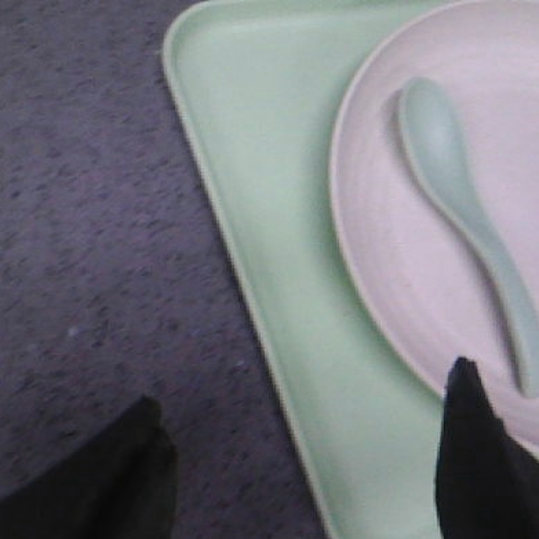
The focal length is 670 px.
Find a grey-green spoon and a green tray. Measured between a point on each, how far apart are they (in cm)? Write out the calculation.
Grey-green spoon: at (429, 127), depth ~ 30.9 cm
Green tray: at (258, 69), depth ~ 31.0 cm
Offset in the image plane ~ 8.2 cm
Depth offset = 31.0 - 30.9 = 0.1 cm
Distance = sqrt(offset in the image plane**2 + depth offset**2) = sqrt(8.2**2 + 0.1**2) = 8.2 cm
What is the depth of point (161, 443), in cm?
10.8
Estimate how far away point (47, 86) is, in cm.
28.6
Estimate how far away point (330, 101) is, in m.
0.32
